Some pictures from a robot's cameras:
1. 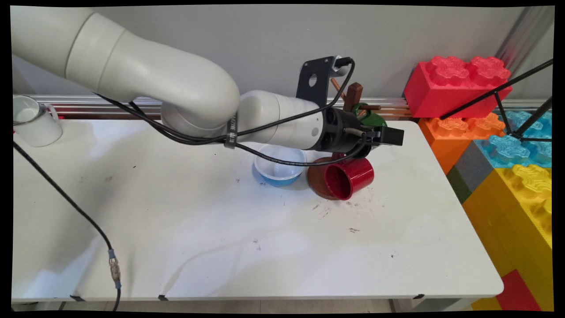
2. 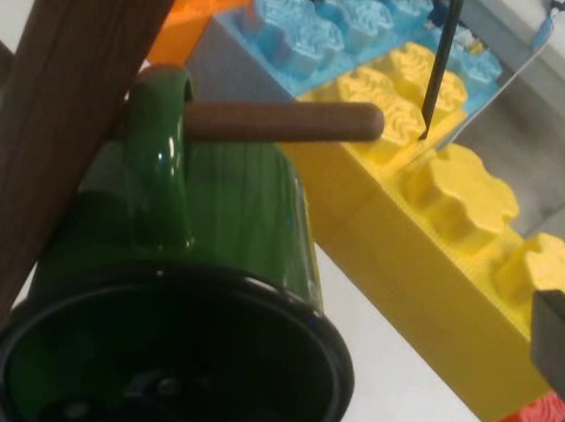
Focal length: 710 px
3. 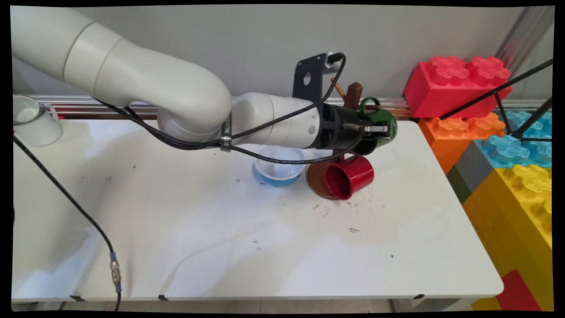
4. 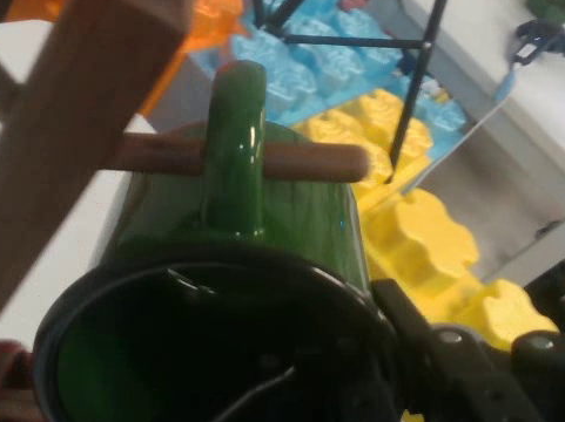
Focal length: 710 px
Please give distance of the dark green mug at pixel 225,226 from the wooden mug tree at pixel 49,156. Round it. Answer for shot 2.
Taking depth into account, the dark green mug at pixel 225,226 and the wooden mug tree at pixel 49,156 are 0.04 m apart.
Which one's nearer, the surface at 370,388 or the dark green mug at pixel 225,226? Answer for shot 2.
From the camera's viewpoint, the closer of the surface at 370,388 and the dark green mug at pixel 225,226 is the dark green mug at pixel 225,226.
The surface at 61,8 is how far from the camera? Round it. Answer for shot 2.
The estimated depth of the surface at 61,8 from the camera is 0.13 m.
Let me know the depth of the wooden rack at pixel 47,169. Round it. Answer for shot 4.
In camera coordinates, the wooden rack at pixel 47,169 has a depth of 0.15 m.
